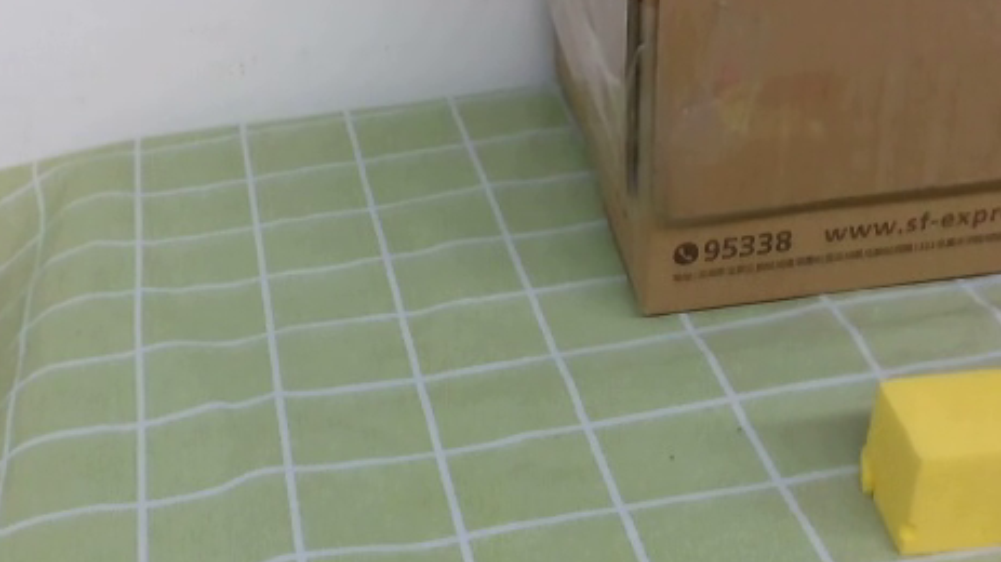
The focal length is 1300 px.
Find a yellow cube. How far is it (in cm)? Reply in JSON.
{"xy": [956, 459], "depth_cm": 33.8}
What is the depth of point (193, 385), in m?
0.45
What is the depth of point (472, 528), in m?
0.38
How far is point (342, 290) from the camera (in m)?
0.48
